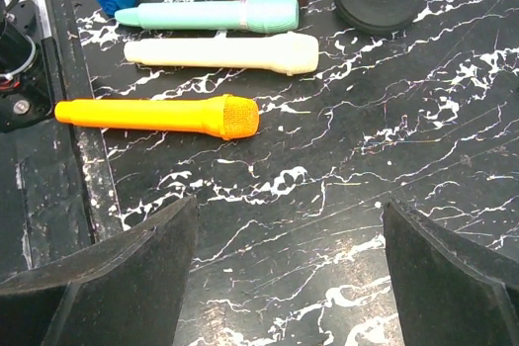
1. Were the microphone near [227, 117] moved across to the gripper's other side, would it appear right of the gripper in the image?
yes
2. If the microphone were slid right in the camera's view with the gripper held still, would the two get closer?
yes
